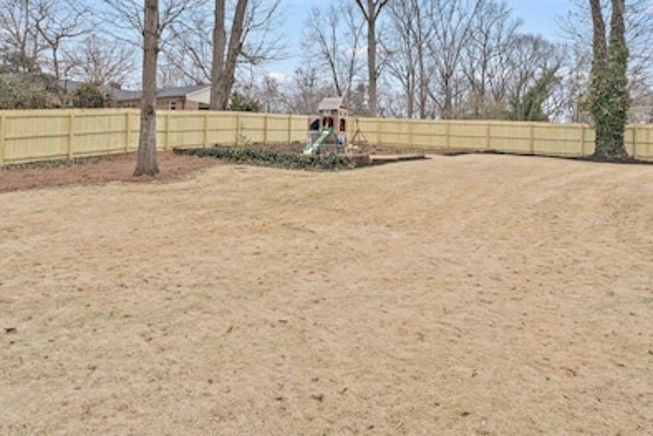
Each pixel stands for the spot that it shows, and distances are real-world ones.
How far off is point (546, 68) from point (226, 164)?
26342 mm

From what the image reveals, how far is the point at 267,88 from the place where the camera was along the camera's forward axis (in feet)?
136

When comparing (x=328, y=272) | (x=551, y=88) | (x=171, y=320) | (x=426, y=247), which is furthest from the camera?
(x=551, y=88)

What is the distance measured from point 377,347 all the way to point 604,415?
1.29 metres

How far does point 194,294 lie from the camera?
425 cm

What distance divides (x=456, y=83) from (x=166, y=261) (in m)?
34.3

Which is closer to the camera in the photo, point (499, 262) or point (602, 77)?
point (499, 262)

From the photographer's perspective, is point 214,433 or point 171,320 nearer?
point 214,433

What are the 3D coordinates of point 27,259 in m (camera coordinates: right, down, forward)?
(-2.89, 0.38, 5.00)

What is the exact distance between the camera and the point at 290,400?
270 centimetres

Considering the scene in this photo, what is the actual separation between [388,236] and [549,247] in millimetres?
1890

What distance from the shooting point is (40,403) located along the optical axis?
2595 mm

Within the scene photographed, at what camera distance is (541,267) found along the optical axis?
5.25 m

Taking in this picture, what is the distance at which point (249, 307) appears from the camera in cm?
401

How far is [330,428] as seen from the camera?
246 centimetres

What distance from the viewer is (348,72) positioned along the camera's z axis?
38132 millimetres

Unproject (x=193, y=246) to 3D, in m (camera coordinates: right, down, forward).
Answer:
(-1.49, 0.29, 5.75)

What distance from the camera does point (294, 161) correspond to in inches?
519

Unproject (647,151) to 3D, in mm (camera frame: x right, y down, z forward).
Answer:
(12115, -2552, 19069)

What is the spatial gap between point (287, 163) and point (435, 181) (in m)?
4.00

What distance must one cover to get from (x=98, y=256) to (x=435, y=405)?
12.7 ft

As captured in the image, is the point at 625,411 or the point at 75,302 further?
the point at 75,302

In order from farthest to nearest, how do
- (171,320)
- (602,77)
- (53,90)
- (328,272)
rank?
(53,90) > (602,77) > (328,272) > (171,320)
